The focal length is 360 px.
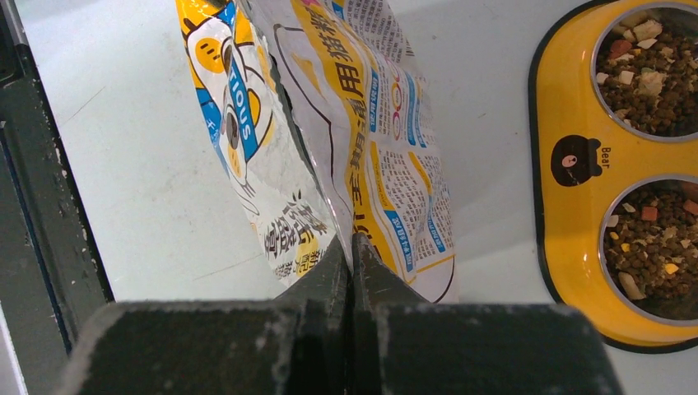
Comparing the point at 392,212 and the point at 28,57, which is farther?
the point at 28,57

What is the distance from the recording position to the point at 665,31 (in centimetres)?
35.4

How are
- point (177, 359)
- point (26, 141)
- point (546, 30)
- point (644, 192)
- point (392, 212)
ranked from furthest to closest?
1. point (26, 141)
2. point (546, 30)
3. point (644, 192)
4. point (392, 212)
5. point (177, 359)

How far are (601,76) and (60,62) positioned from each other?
2.034 ft

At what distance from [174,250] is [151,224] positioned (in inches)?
1.65

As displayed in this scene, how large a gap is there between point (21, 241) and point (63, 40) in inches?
9.80

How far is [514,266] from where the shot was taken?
377 millimetres

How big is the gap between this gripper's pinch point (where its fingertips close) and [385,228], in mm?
30

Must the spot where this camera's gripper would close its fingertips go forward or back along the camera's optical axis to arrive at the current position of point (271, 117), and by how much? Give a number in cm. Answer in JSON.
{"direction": "forward", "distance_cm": 2.3}

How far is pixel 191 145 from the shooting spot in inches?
16.21

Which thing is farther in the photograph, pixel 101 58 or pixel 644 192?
pixel 101 58

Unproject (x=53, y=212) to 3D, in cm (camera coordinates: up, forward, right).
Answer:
(-1.7, 41.4, -35.4)

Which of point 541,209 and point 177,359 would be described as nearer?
point 177,359

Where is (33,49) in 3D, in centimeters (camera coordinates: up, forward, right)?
(18.4, 43.6, -39.6)

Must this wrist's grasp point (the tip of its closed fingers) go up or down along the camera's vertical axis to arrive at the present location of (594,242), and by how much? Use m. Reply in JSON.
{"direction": "down", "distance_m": 0.024}

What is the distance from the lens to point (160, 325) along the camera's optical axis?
3.3 cm

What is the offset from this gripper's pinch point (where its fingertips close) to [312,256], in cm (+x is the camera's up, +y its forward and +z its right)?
(-1.2, 3.1, -1.9)

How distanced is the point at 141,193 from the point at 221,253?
0.121 meters

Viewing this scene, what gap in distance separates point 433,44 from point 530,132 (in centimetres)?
14.7

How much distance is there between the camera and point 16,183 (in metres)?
0.419

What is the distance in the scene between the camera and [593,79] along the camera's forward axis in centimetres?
34.0

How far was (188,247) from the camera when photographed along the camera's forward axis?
0.402 m

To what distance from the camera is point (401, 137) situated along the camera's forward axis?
22.6cm

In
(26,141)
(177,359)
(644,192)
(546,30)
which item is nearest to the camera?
(177,359)

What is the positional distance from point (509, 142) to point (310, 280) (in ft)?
1.168

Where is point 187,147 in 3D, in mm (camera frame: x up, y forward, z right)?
(59, 412, -192)

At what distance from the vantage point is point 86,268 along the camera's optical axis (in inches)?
16.03
